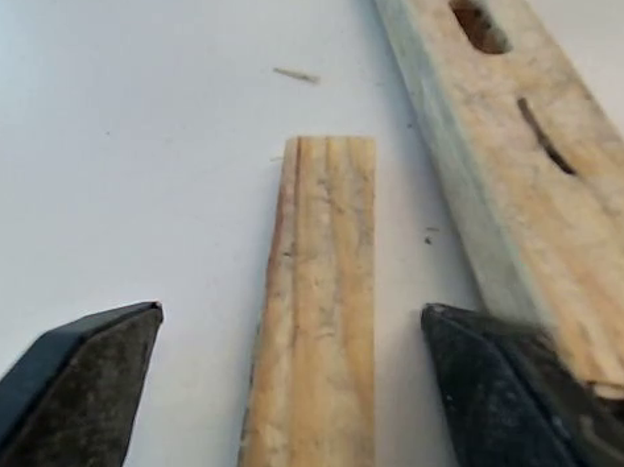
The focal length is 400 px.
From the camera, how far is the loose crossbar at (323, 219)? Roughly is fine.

103 millimetres.

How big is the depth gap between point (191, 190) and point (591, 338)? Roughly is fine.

48 millimetres.

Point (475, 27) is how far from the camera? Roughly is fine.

138 millimetres.

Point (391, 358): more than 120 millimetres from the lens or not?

No.

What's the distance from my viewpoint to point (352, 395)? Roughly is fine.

79 millimetres.

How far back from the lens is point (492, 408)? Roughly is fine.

65 millimetres.

